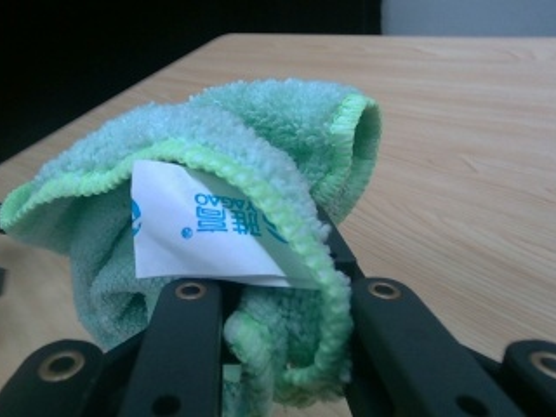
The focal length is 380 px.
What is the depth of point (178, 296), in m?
0.070
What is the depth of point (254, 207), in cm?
7.4
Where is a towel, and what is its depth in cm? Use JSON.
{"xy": [277, 134], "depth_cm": 9.6}
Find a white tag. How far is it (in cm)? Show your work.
Location: (205, 237)
Endpoints: (219, 279), (226, 183)
Size in pixels = √((226 - 219)² + (279 - 183)²) = 96 px
Real size ≈ 1.9 cm
Distance = focal length × real size / size in pixels = 380 × 1.9 / 96 = 7.5 cm
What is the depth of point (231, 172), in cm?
7.3
